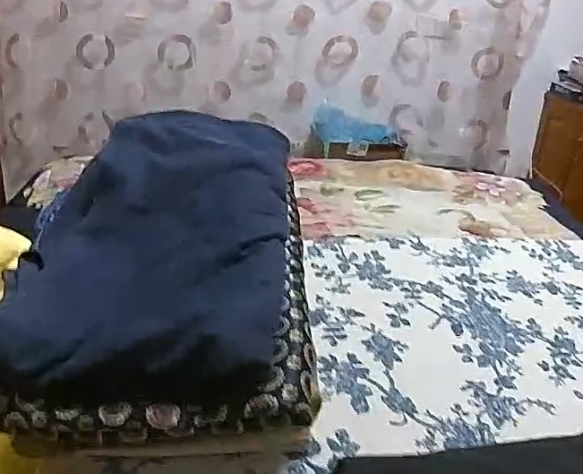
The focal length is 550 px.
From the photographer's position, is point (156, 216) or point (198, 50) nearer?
point (156, 216)

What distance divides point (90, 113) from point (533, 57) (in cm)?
186.0

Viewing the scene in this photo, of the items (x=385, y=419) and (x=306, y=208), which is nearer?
(x=385, y=419)

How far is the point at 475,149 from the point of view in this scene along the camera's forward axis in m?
2.312

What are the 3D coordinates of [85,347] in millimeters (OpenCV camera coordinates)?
(-95, 46, 236)

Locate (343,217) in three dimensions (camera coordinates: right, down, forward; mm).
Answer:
(119, -46, 1275)

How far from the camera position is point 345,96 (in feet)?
7.197

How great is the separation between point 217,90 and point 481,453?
6.638 feet

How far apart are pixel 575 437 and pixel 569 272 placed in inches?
9.65

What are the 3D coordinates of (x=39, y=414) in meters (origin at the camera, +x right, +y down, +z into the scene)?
(-0.123, 0.077, 0.234)

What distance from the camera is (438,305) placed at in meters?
0.411

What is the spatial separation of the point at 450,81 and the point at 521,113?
394 mm

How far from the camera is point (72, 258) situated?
298 mm

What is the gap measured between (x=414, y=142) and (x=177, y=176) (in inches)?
79.27

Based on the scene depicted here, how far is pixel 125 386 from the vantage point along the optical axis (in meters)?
0.238

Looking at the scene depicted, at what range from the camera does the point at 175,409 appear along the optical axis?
240mm

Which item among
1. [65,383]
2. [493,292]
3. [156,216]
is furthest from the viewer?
[493,292]

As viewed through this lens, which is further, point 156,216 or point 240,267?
point 156,216

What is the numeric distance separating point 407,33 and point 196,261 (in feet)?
6.754

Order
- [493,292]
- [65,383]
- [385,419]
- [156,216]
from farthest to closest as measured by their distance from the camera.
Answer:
[493,292]
[156,216]
[385,419]
[65,383]

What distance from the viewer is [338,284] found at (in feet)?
1.421

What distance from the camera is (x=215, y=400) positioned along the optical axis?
240mm

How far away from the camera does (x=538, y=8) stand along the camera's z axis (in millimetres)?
2068
